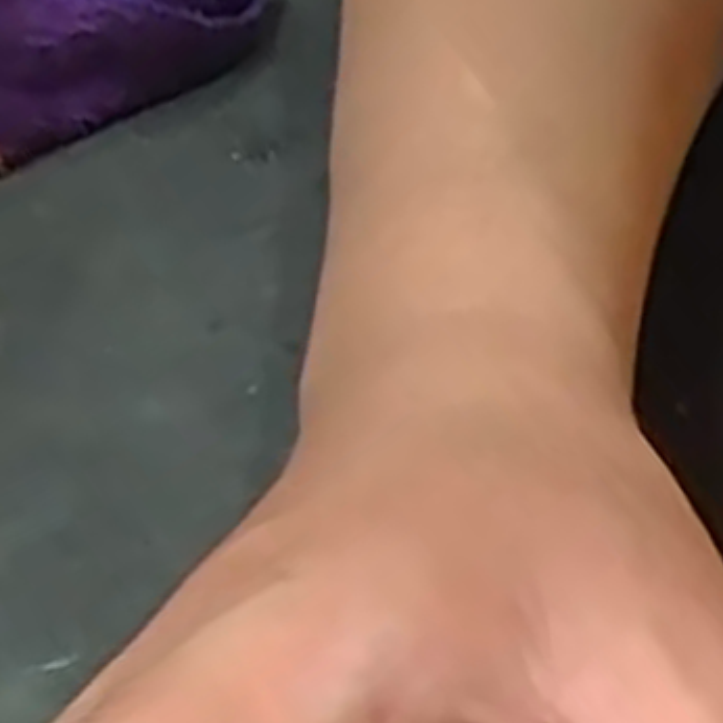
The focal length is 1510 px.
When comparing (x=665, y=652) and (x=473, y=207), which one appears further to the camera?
(x=473, y=207)

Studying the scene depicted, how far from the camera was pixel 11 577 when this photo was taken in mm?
294

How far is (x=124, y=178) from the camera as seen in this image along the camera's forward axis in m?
0.40

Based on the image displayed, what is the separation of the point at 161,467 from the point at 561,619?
0.15 m

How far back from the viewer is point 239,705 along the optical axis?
16.3cm

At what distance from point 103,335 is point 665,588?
0.19 m

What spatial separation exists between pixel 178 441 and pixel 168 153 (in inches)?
4.58

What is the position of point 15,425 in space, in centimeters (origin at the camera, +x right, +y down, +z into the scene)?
(-7.6, 1.4, 32.7)

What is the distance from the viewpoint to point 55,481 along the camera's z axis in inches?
12.41

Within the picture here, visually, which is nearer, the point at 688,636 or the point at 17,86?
the point at 688,636

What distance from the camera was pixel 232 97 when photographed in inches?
16.60

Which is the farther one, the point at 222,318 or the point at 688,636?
the point at 222,318

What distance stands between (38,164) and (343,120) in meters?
0.11

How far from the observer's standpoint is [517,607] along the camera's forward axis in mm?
186

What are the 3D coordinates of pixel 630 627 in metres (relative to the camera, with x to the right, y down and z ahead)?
(0.034, 0.034, 0.190)

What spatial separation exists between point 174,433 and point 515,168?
3.77 inches

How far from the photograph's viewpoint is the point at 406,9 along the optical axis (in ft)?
1.11

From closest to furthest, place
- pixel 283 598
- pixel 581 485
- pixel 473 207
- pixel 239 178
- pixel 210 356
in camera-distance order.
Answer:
1. pixel 283 598
2. pixel 581 485
3. pixel 473 207
4. pixel 210 356
5. pixel 239 178

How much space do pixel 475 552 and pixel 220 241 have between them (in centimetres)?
20.2

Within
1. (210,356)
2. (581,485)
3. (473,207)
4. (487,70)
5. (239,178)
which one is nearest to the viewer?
(581,485)

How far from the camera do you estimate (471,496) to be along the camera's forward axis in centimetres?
19.7

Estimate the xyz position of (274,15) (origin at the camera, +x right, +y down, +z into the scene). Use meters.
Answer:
(-0.026, -0.101, 0.449)

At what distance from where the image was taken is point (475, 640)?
18.2 cm
